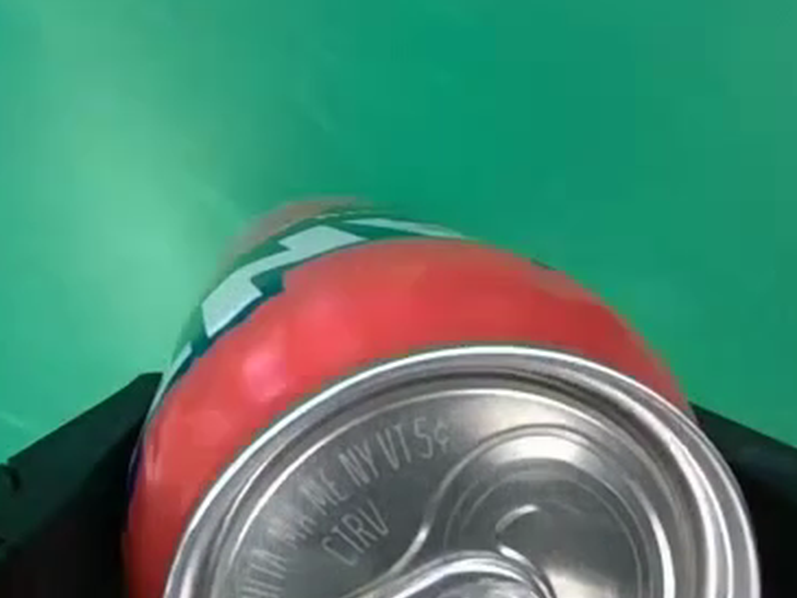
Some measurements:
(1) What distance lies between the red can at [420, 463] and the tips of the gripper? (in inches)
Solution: Estimated at 1.8 inches.
